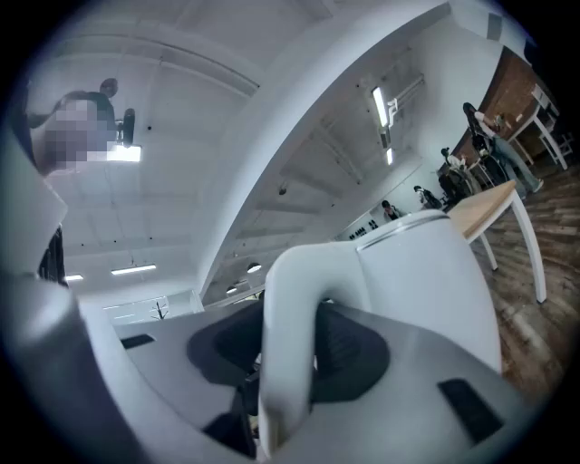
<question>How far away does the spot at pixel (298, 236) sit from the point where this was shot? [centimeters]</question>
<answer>876.7 centimeters</answer>
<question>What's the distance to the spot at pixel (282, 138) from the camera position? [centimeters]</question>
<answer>121.7 centimeters</answer>
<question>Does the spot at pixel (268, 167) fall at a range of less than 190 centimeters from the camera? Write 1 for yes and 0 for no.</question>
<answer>1</answer>
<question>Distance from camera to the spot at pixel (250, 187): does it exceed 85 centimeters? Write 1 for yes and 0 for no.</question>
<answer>1</answer>
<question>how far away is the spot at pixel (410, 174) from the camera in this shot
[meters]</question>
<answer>4.771 meters</answer>
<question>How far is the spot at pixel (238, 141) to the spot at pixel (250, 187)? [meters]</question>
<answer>0.969 meters</answer>
